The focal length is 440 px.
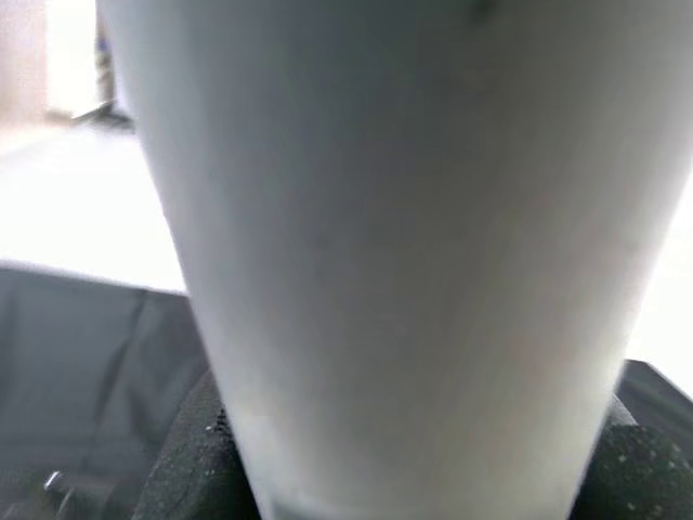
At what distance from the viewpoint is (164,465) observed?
0.066 meters

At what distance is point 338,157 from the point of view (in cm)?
4.4

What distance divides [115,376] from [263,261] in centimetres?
33.5

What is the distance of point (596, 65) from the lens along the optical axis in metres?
0.043

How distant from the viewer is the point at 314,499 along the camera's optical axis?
0.063 metres

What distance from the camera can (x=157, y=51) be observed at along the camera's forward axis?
0.149 ft

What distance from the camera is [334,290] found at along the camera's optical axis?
0.163ft

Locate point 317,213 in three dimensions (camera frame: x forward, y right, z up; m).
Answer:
(0.046, -0.003, 0.004)

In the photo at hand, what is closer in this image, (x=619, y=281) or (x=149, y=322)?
(x=619, y=281)

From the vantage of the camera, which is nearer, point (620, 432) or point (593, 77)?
point (593, 77)

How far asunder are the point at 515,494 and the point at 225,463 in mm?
43

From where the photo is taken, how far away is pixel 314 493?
0.206ft

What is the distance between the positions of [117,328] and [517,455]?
38.4cm

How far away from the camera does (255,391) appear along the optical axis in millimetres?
60

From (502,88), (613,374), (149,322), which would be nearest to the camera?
(502,88)

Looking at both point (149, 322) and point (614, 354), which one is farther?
point (149, 322)

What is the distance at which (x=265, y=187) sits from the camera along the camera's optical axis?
47 mm

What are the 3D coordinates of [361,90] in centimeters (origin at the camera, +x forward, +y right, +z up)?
(4.2, 0.1, 1.6)

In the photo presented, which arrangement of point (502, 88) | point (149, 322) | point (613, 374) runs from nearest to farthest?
point (502, 88), point (613, 374), point (149, 322)

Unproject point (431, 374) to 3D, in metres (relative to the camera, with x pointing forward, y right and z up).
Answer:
(0.053, 0.010, -0.014)

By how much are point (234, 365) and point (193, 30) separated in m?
0.041

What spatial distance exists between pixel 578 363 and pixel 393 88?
4.2 cm

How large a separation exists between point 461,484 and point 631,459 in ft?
0.090
